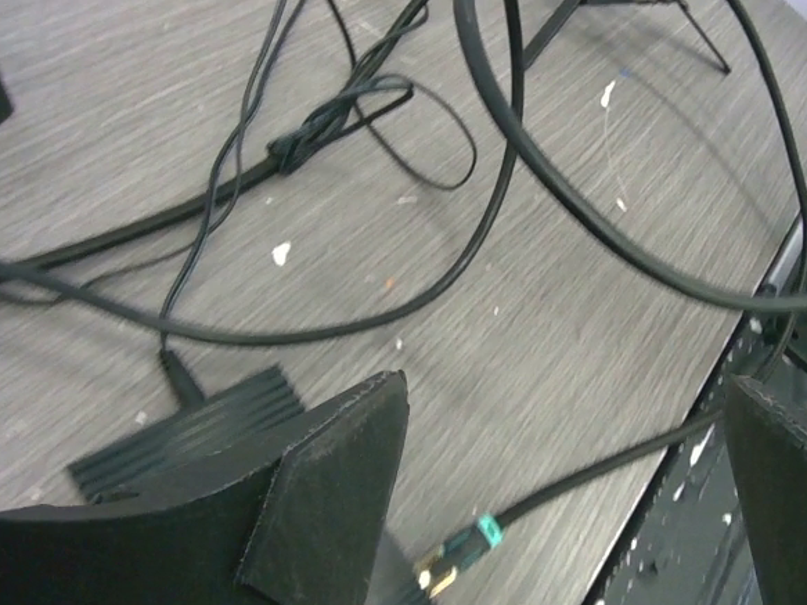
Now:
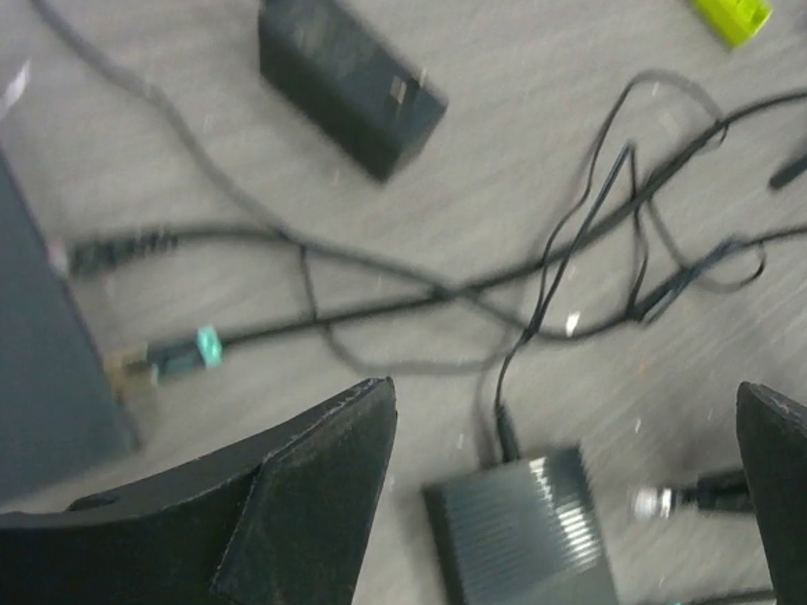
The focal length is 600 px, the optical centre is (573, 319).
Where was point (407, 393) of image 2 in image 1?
[46, 380]
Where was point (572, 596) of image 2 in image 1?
hidden
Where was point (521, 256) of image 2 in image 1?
[193, 196]
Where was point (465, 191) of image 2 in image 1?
[96, 141]
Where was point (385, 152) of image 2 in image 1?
out of view
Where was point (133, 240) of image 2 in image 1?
out of view
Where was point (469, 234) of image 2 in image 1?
[111, 185]
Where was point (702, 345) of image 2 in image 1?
[468, 240]
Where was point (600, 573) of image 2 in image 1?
hidden
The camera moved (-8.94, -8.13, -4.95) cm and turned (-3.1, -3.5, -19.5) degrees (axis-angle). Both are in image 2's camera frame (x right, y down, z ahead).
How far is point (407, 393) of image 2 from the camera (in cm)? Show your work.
Match in image 1: (46, 380)
Lens distortion: too large to triangulate
Depth ≈ 26.0 cm
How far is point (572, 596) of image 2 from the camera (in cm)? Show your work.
Match in image 1: hidden, so can't triangulate
Depth ≈ 24.8 cm
